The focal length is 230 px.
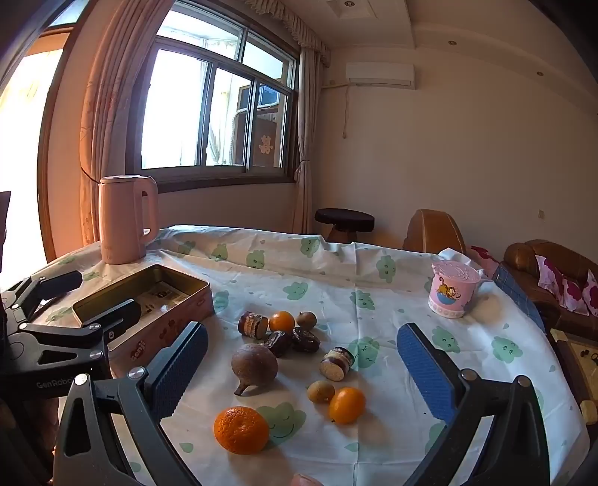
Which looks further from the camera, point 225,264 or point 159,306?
point 225,264

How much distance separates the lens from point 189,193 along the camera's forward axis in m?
1.364

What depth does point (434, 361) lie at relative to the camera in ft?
0.230

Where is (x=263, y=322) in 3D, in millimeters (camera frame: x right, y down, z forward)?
(-50, 84, 290)

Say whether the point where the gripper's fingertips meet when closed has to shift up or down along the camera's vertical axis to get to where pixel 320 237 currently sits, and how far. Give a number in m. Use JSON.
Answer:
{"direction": "up", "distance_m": 0.085}

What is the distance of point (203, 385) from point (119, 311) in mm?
138

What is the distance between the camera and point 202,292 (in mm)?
308

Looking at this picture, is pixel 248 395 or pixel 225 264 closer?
pixel 248 395

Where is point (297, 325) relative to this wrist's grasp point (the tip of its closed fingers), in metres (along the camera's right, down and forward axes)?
(-0.007, 0.062, 0.196)

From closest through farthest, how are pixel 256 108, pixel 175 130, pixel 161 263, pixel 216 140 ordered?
pixel 161 263 → pixel 175 130 → pixel 216 140 → pixel 256 108

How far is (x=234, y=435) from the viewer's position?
13.3 centimetres

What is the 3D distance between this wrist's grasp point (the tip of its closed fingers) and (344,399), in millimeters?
115

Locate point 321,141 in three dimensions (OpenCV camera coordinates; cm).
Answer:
(23.8, -138.4, 247.7)

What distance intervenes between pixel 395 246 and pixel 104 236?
253.7 centimetres

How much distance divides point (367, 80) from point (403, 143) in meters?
0.846

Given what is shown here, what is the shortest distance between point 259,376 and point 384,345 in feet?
0.582

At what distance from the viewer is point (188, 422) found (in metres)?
0.158

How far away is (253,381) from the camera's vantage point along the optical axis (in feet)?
0.663

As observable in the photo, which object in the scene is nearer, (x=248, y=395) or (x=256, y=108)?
(x=248, y=395)

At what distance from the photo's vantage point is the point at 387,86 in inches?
75.38

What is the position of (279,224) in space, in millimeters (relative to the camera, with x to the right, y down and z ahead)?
(-229, -348, 2392)

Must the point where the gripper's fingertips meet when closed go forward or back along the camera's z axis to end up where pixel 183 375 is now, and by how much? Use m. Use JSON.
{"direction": "back", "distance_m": 0.052}

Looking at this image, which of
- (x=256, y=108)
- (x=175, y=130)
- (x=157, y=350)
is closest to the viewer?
(x=157, y=350)

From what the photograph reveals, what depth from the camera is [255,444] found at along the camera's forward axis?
5.29 inches

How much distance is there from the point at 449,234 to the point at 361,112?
71.36 inches

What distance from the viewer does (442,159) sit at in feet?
6.277

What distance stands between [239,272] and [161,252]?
9.27 inches
